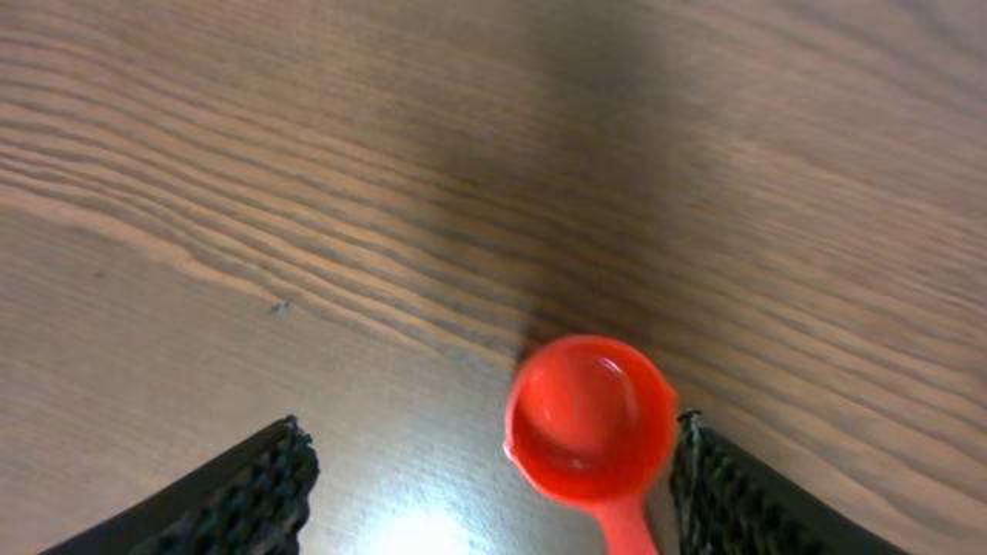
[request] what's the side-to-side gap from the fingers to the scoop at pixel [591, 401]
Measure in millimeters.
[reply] 40 mm to the right to line up with the scoop at pixel [591, 401].
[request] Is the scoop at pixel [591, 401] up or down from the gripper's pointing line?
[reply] To aim directly at the scoop at pixel [591, 401], the end effector must shift, in its own frame, down.
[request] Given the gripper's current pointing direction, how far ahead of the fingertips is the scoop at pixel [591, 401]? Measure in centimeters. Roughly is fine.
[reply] 9 cm ahead.
